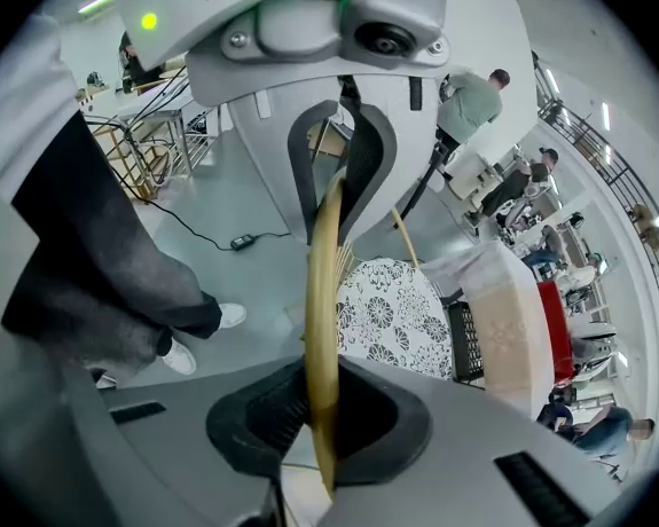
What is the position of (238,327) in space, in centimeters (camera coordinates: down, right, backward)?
(28.9, -41.1, -70.0)

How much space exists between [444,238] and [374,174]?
2111 millimetres

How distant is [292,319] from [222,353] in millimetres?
360

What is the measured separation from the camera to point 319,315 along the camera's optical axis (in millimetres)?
93

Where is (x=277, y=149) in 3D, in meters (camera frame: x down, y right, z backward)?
(-0.057, -0.025, -0.076)

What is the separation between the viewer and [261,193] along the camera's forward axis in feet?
3.513

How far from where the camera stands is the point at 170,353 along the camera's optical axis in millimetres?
500

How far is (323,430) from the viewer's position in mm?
75

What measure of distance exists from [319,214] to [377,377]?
97 mm

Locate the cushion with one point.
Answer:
(393, 319)

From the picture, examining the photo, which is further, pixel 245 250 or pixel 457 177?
pixel 457 177

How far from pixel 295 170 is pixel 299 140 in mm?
16

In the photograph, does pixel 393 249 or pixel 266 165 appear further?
pixel 393 249

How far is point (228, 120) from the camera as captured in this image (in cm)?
115.7

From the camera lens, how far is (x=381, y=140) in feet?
0.243

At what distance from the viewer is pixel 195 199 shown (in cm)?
87.7

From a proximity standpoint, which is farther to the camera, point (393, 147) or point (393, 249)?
point (393, 249)

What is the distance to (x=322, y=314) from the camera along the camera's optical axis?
0.093 m
